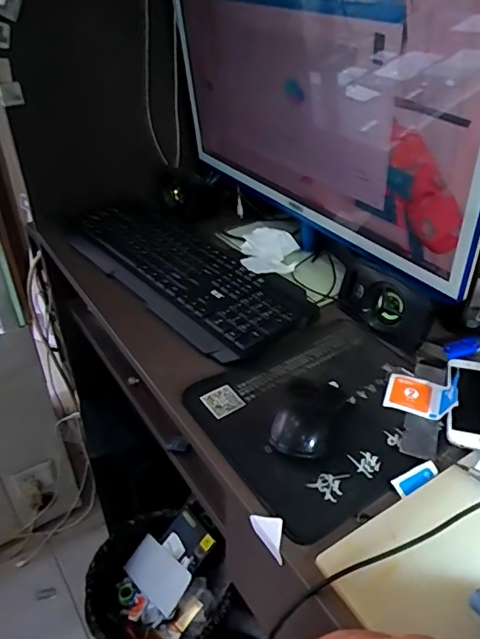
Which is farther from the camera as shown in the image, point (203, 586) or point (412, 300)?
point (203, 586)

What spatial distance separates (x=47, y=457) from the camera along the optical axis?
1.078m

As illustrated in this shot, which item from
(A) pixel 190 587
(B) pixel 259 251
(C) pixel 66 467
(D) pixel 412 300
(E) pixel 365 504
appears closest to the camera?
(E) pixel 365 504

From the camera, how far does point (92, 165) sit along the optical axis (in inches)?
43.33

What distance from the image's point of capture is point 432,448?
18.41 inches

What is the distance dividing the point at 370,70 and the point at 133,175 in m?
0.828

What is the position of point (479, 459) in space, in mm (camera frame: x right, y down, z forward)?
(221, 129, 457)

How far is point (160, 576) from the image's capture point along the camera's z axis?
914mm

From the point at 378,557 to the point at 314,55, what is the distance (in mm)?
920

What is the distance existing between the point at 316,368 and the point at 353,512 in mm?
183

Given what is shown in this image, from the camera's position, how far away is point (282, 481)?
0.448 meters

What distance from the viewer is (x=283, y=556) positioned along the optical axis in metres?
0.398

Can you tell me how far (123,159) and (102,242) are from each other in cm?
55.9

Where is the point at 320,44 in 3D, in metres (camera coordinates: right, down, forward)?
(0.159, -0.544, 0.974)

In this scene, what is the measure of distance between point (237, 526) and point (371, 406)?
0.186 metres

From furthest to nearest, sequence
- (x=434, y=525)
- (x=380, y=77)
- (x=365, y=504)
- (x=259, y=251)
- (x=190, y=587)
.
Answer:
(x=380, y=77), (x=190, y=587), (x=259, y=251), (x=365, y=504), (x=434, y=525)

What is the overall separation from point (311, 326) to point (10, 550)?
3.194ft

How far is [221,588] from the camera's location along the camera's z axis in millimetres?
881

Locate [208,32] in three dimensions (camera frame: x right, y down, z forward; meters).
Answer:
(-0.050, -0.456, 0.786)

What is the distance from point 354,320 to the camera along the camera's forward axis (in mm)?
633

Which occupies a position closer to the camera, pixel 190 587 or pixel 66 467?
pixel 190 587

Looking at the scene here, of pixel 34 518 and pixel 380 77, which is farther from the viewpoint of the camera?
pixel 380 77

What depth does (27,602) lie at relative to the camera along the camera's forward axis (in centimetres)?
106.9
